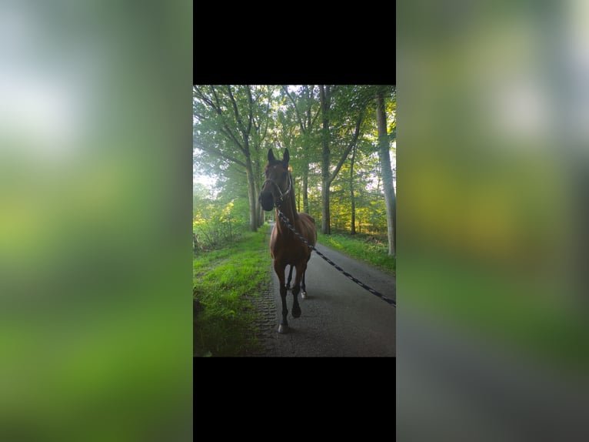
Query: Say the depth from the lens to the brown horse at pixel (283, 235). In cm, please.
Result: ~270.3 cm
